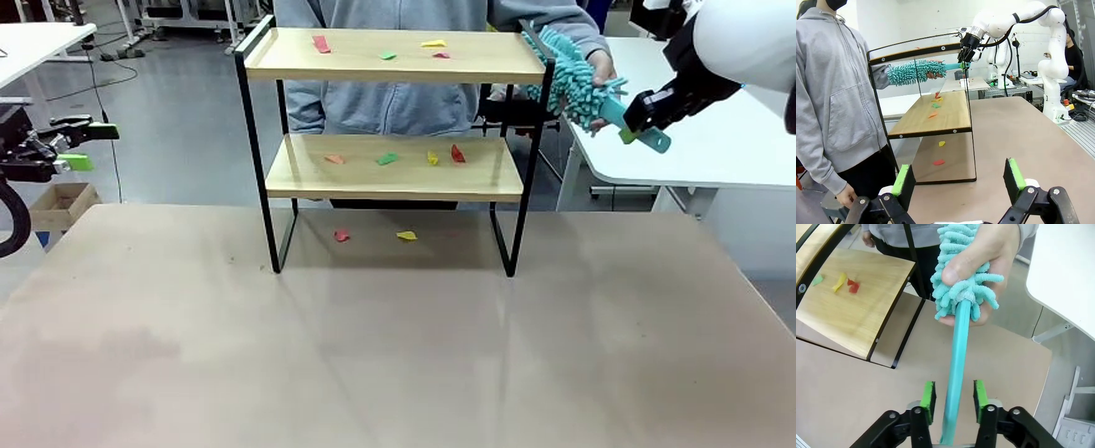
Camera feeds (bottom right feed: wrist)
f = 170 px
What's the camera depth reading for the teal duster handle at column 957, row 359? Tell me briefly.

Around 0.142 metres.

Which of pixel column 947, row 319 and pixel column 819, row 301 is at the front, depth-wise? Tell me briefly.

Pretty sure it's pixel column 947, row 319.

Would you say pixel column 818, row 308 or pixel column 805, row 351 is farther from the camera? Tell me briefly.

Pixel column 805, row 351 sits farther back.

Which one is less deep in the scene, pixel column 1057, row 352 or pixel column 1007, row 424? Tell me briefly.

The nearer one is pixel column 1007, row 424.

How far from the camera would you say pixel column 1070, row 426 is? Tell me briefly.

Looks like 1.029 metres.

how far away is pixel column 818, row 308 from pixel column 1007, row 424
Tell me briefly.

The distance is about 0.376 metres.

